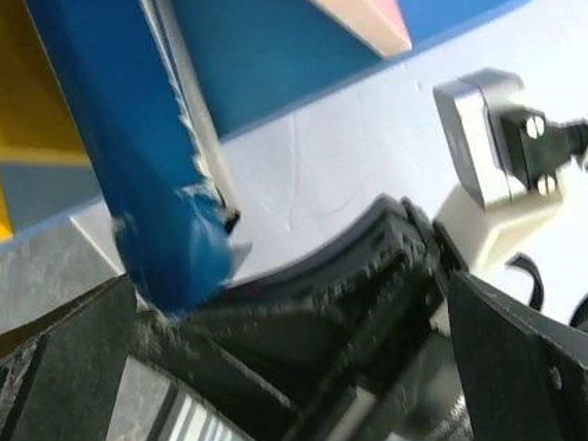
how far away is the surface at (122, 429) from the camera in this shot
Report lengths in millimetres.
Depth: 536 mm.
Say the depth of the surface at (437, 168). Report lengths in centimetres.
About 50.6 cm.
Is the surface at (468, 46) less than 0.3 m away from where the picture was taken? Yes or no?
no
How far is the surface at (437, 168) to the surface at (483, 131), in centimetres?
It comes to 34.8 cm.
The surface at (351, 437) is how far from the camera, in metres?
0.186 m, roughly.
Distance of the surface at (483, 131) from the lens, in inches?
Maybe 6.6 in.
